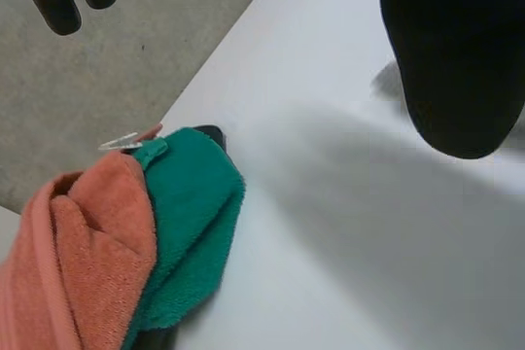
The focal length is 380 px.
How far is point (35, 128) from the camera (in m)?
0.629
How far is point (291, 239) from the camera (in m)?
0.264
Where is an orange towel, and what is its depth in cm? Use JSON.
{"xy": [68, 286], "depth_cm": 26.2}
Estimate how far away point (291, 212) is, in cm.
28.0
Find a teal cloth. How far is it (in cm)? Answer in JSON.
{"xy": [195, 187], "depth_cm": 32.7}
